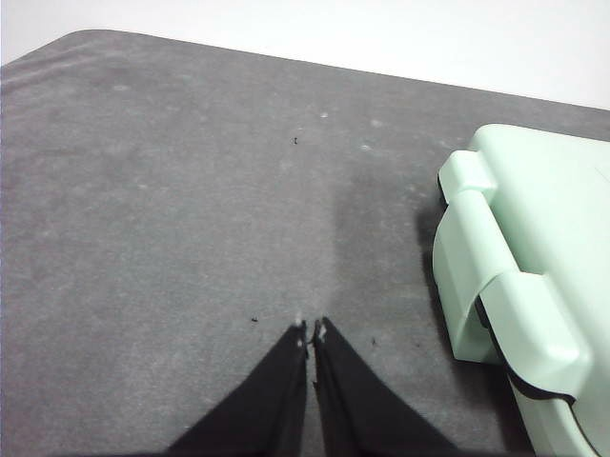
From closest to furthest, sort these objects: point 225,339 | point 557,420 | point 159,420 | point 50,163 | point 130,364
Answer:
point 557,420 → point 159,420 → point 130,364 → point 225,339 → point 50,163

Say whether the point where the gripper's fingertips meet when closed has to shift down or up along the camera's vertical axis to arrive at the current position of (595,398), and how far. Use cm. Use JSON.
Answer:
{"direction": "down", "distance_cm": 3.4}

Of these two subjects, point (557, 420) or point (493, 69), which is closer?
point (557, 420)

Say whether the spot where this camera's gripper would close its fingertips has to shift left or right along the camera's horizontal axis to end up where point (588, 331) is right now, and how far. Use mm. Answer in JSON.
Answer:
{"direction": "right", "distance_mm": 109}

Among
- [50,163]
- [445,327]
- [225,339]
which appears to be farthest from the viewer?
[50,163]

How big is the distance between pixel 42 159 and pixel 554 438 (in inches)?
15.74

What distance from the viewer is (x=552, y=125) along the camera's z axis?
23.67 inches

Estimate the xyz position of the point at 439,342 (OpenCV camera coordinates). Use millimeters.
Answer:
(78, 70, 266)

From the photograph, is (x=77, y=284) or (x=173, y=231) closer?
(x=77, y=284)

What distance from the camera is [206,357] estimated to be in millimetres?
236

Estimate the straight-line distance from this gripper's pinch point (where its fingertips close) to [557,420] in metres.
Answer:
0.122

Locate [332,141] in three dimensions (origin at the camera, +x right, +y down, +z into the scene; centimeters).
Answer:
(2.1, -9.5, 46.6)

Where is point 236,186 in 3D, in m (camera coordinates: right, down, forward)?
(-0.065, -0.037, 0.371)

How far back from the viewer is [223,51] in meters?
0.660

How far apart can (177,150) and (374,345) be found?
260mm

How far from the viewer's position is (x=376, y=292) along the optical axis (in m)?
0.293

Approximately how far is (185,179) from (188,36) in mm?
401

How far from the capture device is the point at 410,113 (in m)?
0.559

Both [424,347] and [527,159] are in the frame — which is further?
[527,159]

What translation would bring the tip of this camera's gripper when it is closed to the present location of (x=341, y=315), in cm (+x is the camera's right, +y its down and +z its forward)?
(1.8, 2.5, 14.9)

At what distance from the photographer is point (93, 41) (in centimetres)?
61.5

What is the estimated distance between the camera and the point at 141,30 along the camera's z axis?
26.21 inches

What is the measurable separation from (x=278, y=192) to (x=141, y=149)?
0.136 metres

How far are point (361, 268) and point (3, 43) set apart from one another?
2.318 ft

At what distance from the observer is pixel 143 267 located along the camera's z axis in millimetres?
282

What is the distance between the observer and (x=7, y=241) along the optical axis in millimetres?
283

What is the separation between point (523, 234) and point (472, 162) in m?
0.078
